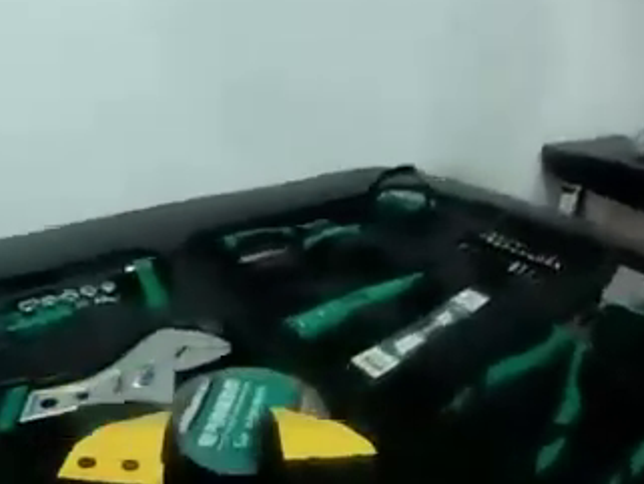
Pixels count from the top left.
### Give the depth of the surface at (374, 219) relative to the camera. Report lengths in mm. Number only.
370

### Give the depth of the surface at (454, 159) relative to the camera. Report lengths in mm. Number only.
825

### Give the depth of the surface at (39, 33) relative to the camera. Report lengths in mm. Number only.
348

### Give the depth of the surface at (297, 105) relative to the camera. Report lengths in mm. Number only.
579

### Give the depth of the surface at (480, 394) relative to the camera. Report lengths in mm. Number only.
165

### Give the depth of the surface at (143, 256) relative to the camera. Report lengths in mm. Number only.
280

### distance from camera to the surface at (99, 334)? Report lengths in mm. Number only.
185

